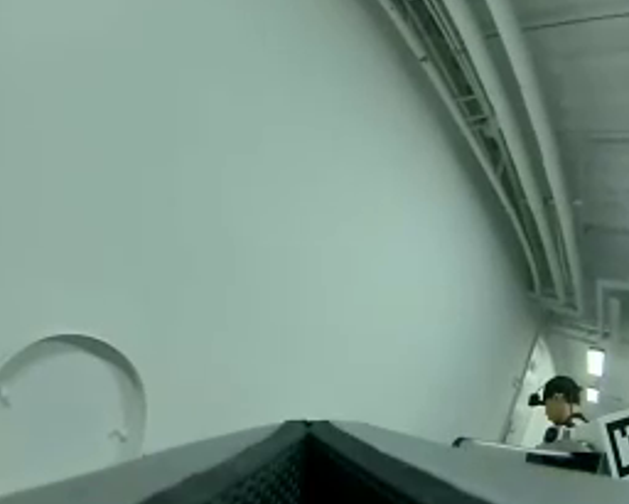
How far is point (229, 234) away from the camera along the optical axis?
1.112 metres

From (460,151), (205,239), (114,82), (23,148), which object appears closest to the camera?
(23,148)

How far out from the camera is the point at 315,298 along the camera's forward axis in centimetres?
139.9

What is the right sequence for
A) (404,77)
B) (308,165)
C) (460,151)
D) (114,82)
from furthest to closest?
(460,151)
(404,77)
(308,165)
(114,82)

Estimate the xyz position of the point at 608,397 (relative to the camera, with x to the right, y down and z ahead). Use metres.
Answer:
(4.322, 2.150, 4.503)

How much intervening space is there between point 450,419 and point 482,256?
46.98 inches

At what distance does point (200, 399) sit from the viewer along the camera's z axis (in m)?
1.096

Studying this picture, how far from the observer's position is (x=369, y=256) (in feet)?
5.255

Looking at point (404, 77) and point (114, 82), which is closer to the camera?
point (114, 82)

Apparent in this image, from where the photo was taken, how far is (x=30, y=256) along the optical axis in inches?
29.10

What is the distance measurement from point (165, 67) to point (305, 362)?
1.116 meters

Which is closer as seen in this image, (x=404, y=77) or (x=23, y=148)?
(x=23, y=148)

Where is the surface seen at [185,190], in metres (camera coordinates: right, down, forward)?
(-0.360, -0.172, 0.996)

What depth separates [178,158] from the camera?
0.971m

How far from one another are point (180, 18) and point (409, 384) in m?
1.988

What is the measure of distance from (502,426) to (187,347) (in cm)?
386.0

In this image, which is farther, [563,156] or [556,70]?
[563,156]

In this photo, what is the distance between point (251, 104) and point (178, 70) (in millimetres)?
258

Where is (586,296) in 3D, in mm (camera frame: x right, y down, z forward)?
(2682, 447, 3225)

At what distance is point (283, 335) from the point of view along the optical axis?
51.34 inches

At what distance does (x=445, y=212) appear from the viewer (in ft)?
6.792

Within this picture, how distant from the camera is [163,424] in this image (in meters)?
1.014

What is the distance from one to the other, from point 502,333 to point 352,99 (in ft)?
8.515
